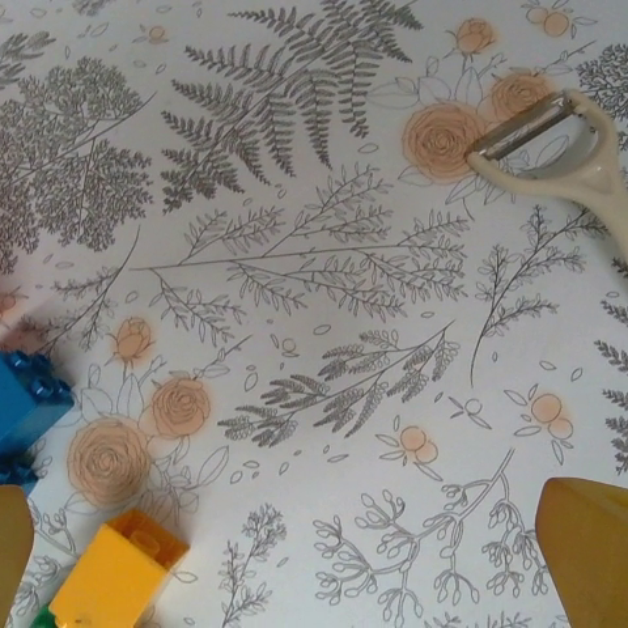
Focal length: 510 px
**Is the orange-yellow brick at (113, 582) positioned to the left or right of the gripper in this frame? Answer in a sentence.**
To line up with the orange-yellow brick at (113, 582), the gripper must shift left.

**L/R offset to the blue brick at (8, 402) from the tips? Roughly is fine. Answer in a sentence.**
Measured sideways from the fingers, the position of the blue brick at (8, 402) is 11 centimetres left.

**Tell me the up/down offset of the peeler at (593, 183) relative to the end effector's line of sight in the wrist image. Roughly is fine. Answer in a sentence.**
The up/down offset of the peeler at (593, 183) from the tool axis, in the gripper's own frame, is 3 centimetres up.

